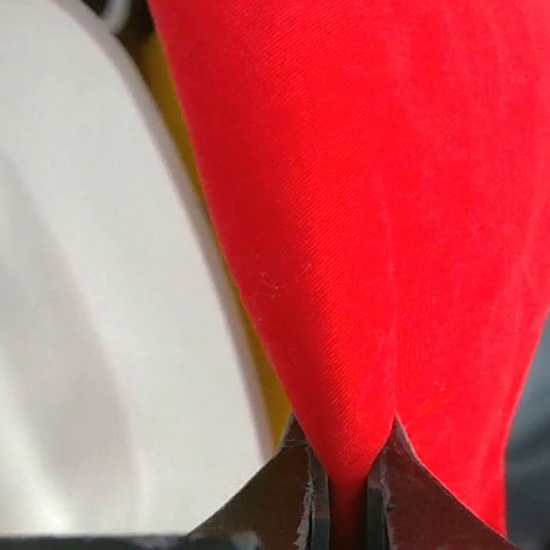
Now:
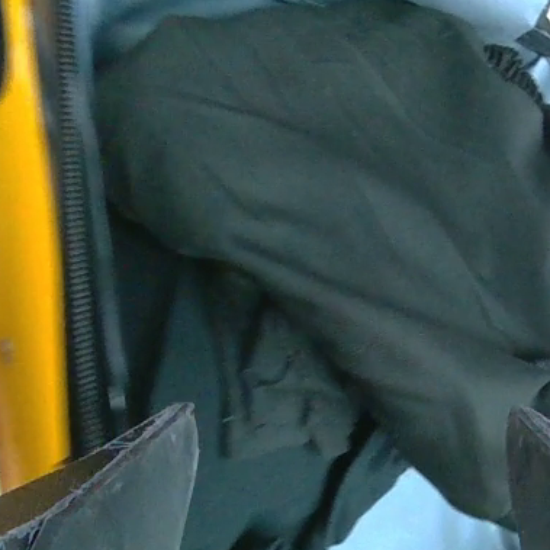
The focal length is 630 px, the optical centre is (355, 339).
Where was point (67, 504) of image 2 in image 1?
on the gripper
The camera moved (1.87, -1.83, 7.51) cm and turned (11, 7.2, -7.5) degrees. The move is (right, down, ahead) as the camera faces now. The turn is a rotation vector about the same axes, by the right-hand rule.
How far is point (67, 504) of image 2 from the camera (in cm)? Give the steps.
Match in image 1: it moves with the camera, so can't triangulate
Depth by eye ≈ 8.5 cm
